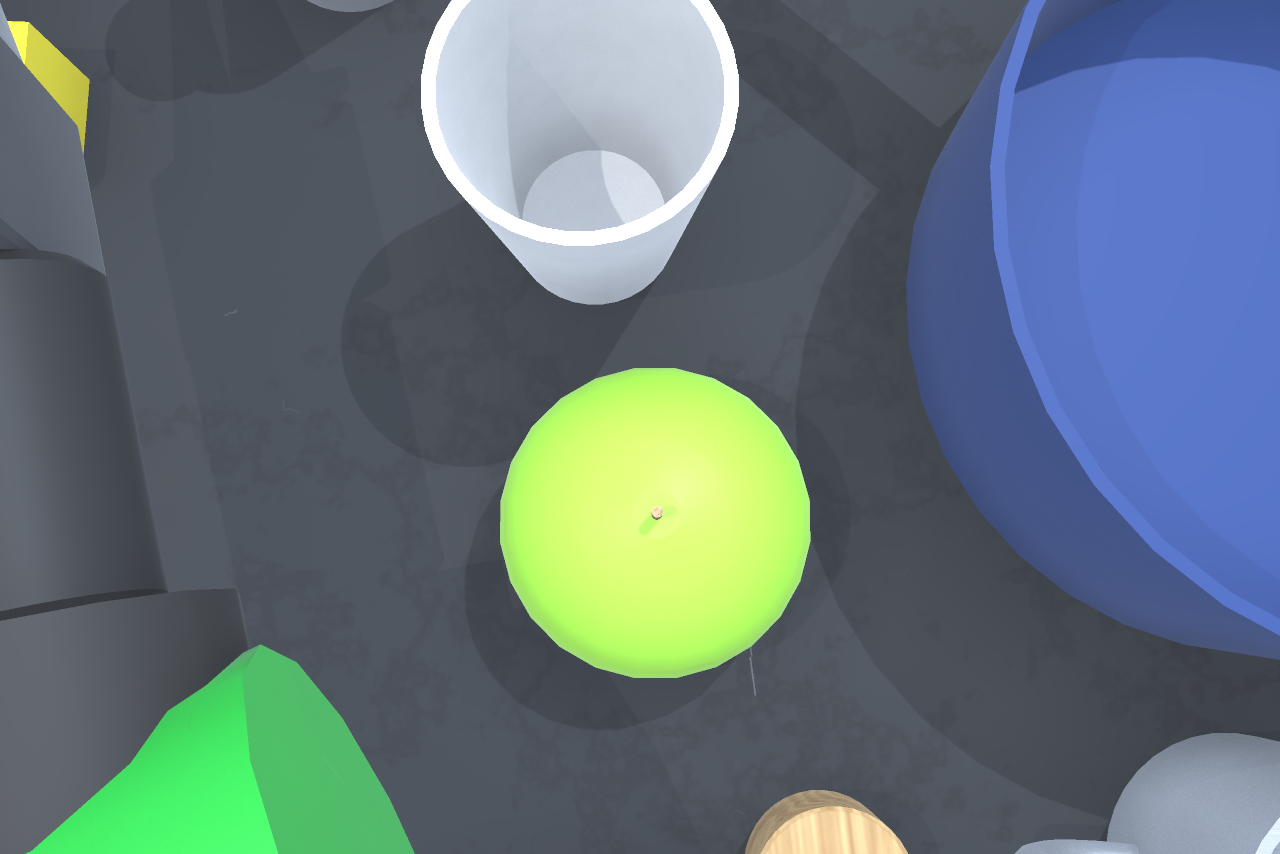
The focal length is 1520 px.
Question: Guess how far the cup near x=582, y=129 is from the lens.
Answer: 41.1 centimeters

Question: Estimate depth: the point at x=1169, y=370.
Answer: 41.9 centimeters

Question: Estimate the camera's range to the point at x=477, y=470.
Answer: 42.0 centimeters

